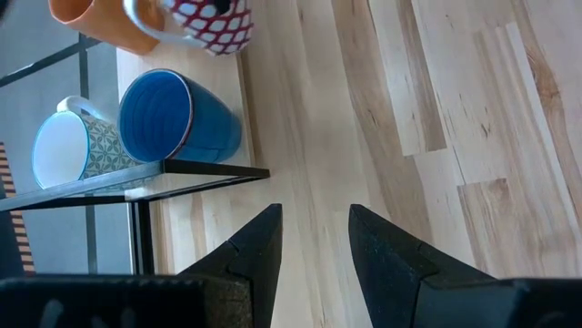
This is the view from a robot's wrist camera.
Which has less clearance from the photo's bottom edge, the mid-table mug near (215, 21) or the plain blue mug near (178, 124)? The plain blue mug.
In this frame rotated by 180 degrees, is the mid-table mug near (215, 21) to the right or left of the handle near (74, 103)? Left.
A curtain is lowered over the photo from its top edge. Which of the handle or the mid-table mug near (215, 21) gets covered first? The mid-table mug.
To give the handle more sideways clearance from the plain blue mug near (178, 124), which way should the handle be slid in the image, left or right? Left.
